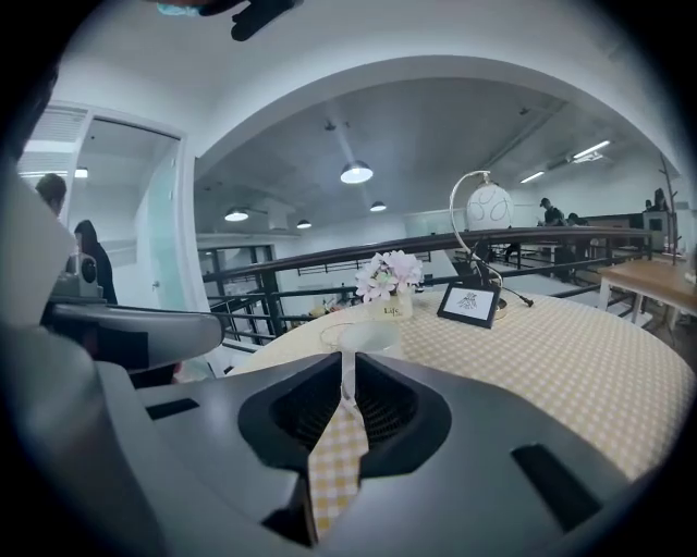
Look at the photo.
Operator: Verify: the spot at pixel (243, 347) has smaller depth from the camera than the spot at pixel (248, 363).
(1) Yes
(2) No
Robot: 2
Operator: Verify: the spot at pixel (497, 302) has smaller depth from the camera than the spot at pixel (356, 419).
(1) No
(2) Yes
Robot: 1
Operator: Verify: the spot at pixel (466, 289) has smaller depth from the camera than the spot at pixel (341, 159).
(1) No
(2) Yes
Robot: 2
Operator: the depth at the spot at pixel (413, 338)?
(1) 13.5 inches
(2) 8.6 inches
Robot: 1
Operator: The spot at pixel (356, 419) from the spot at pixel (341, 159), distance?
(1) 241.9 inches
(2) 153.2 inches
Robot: 2
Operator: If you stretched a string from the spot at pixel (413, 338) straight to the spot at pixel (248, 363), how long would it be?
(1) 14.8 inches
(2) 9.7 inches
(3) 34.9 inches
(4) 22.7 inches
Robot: 1
